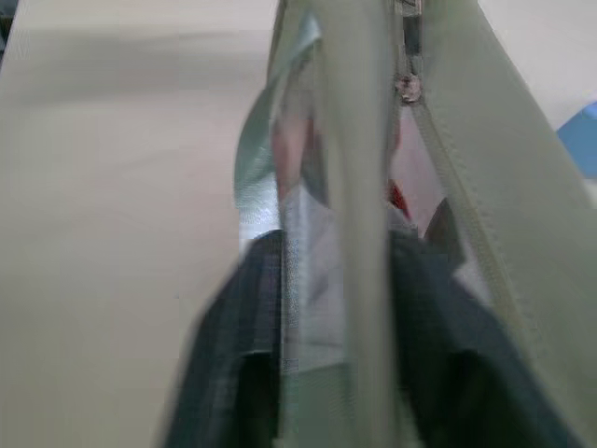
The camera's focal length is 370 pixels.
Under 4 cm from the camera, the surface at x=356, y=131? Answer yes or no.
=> No.
